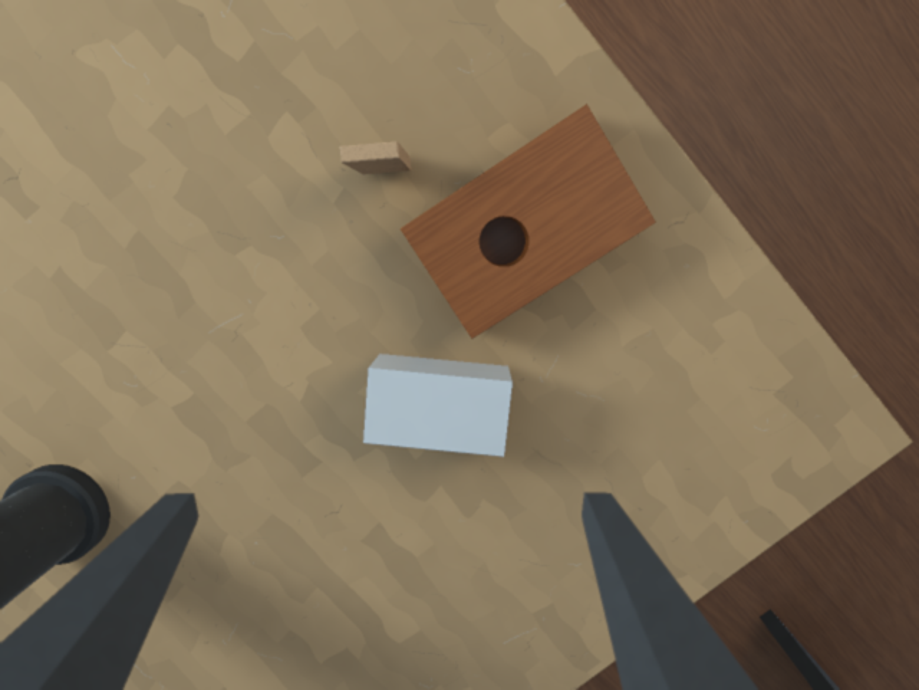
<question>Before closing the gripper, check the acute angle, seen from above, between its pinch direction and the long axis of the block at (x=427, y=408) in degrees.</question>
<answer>5°</answer>
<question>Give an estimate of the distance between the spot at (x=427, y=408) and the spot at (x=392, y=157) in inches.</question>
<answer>7.5 inches</answer>
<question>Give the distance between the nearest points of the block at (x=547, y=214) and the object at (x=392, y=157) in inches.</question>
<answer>1.5 inches</answer>
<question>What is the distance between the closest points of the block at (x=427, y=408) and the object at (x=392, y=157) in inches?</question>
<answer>5.9 inches</answer>
